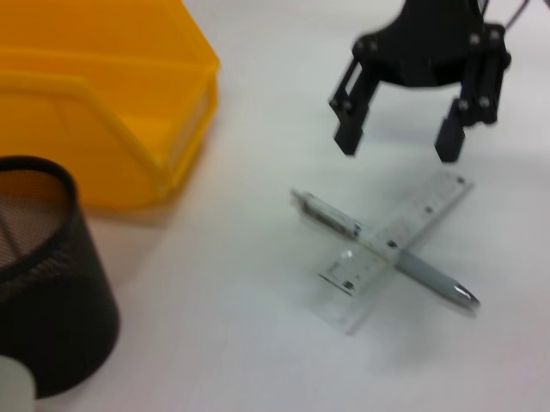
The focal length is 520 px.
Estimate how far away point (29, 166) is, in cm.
27.3
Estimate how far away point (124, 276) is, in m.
0.344
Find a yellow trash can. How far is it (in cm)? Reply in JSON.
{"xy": [107, 81], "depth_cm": 44.6}
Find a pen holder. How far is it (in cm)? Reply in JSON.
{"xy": [58, 308], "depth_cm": 25.3}
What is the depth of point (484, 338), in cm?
30.4
